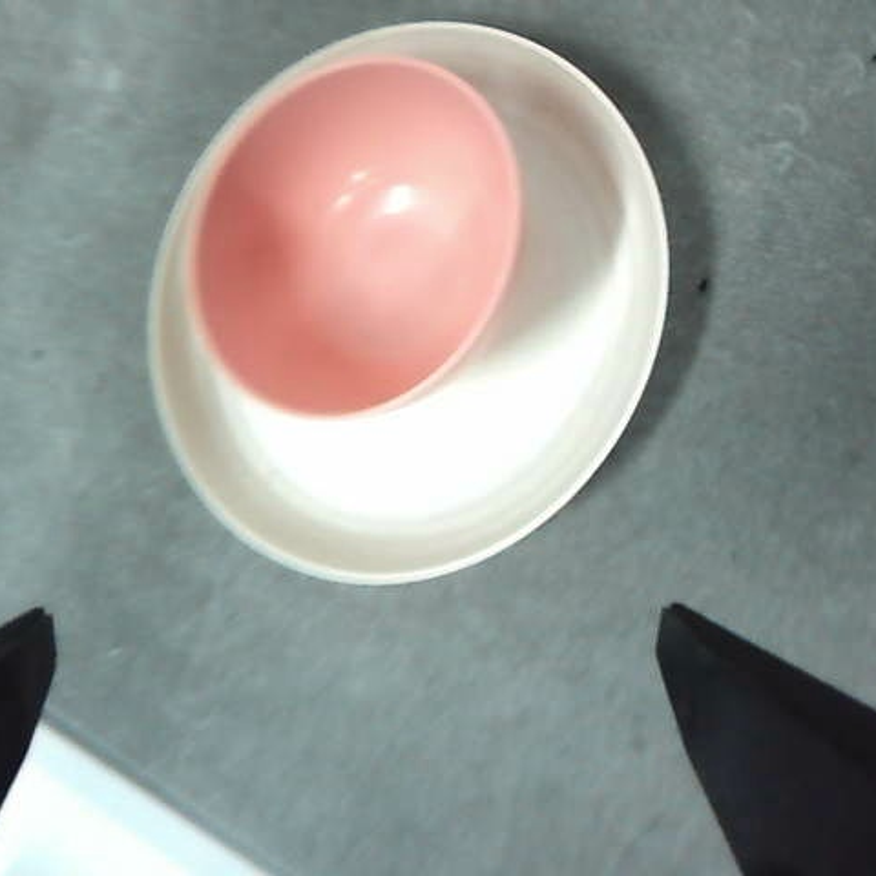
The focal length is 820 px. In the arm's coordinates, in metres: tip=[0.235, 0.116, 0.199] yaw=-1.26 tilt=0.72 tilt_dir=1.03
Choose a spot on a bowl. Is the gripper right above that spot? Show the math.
Bowl: at (356, 232)
Where the gripper would land: (615, 597)
Error right in the picture ~ -0.091 m
Error up in the picture ~ 0.138 m
Picture right, in the arm's axes = (cos(yaw), sin(yaw)) = (cos(-1.26), sin(-1.26)) = (0.306, -0.952)
Picture up, in the arm's axes = (-sin(yaw), cos(yaw)) = (0.952, 0.306)
Move = error right * picture right + error up * picture up = -0.091 * (0.306, -0.952) + 0.138 * (0.952, 0.306) = (0.104, 0.129) m
Goal = tip + move = (0.235, 0.116) + (0.104, 0.129) = (0.339, 0.245) m
Length of the move = sqrt(0.104**2 + 0.129**2) = 0.166 m
Lined up (within 0.02 m)? 0.166 >= 0.02, so no
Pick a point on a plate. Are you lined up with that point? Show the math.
Plate: at (488, 457)
Where the gripper would land: (615, 597)
Error right in the picture ~ -0.041 m
Error up in the picture ~ 0.048 m
Picture right, in the arm's axes = (cos(yaw), sin(yaw)) = (cos(-1.26), sin(-1.26)) = (0.306, -0.952)
Picture up, in the arm's axes = (-sin(yaw), cos(yaw)) = (0.952, 0.306)
Move = error right * picture right + error up * picture up = -0.041 * (0.306, -0.952) + 0.048 * (0.952, 0.306) = (0.033, 0.054) m
Goal = tip + move = (0.235, 0.116) + (0.033, 0.054) = (0.268, 0.170) m
Length of the move = sqrt(0.033**2 + 0.054**2) = 0.063 m
Lined up (within 0.02 m)? 0.063 >= 0.02, so no
